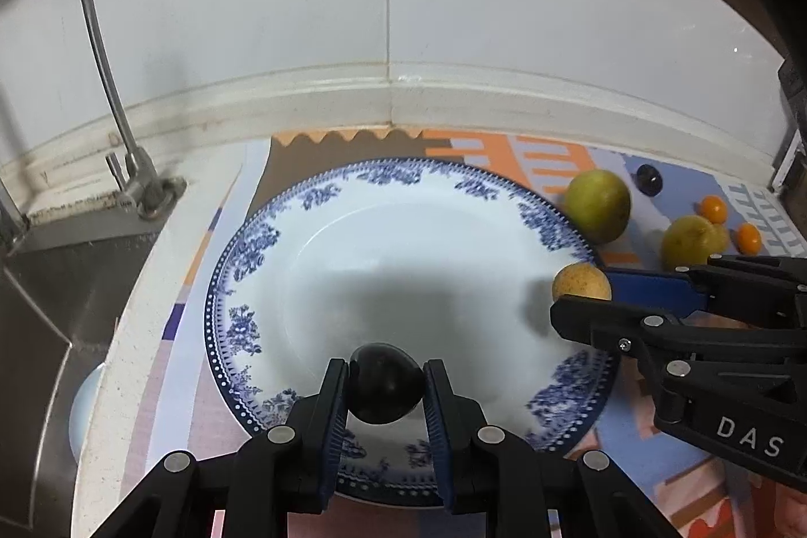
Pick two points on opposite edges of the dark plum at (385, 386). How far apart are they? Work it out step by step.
Physical size ≈ 2.7 cm
Opposite edges: (385, 343), (385, 424)
Size in the image = 424 - 343 = 81 px
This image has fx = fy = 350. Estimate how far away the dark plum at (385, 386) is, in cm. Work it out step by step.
Distance from the camera = focal length × physical size / size in the image = 350 × 2.7 / 81 = 11.7 cm
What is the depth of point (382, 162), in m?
0.243
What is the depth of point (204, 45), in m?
0.240
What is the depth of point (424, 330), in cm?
16.6
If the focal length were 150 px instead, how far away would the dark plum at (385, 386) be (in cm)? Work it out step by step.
Distance from the camera = focal length × physical size / size in the image = 150 × 2.7 / 81 = 5.0 cm
